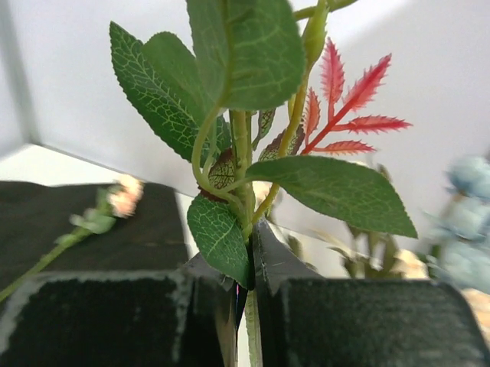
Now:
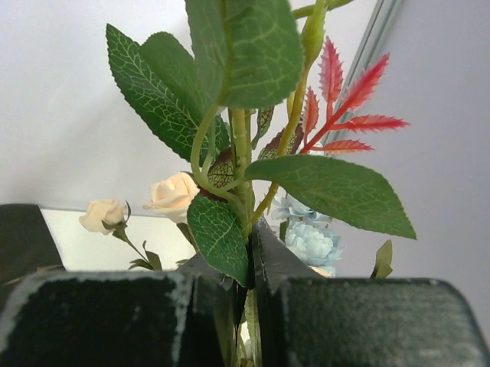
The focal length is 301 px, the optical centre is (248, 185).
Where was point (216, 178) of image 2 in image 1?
moved
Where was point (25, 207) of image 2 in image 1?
[167, 188]
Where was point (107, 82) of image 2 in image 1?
hidden
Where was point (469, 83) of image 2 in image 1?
out of view
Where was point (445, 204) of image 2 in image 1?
out of view
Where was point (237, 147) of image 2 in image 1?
moved
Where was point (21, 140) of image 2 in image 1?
hidden
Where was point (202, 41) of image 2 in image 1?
on the gripper
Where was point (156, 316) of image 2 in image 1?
on the gripper
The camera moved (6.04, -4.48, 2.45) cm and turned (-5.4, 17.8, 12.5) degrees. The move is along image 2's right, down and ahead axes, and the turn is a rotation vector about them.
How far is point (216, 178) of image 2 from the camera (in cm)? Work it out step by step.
Match in image 1: it moved, so can't triangulate
Depth by eye ≈ 9.7 cm
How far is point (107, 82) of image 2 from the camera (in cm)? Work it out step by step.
Match in image 1: hidden, so can't triangulate
Depth by eye ≈ 58.9 cm
